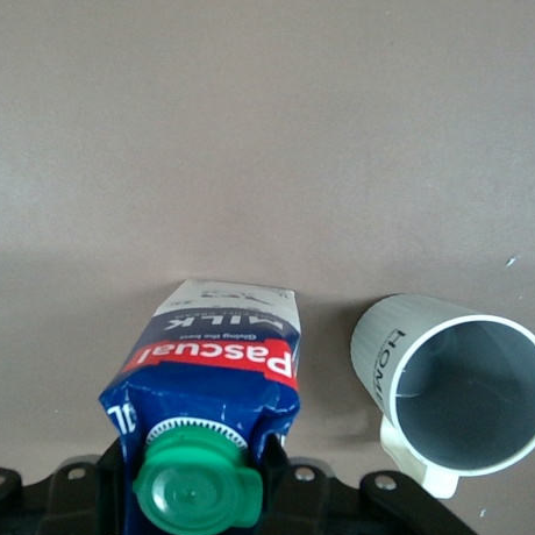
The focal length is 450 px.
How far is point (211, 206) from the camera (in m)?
0.306
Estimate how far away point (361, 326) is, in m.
0.297
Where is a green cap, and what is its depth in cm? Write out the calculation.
Location: (197, 493)
Opposite edges: (134, 481), (261, 481)
Size in pixels = 261 - 134 = 127 px
Actual size ~ 3.6 cm
Depth = focal length * actual size / size in pixels = 450 * 3.6 / 127 = 12.8 cm
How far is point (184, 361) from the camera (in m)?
0.145
